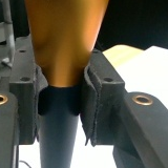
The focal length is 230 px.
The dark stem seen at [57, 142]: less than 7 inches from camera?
yes
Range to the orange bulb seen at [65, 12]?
74 millimeters
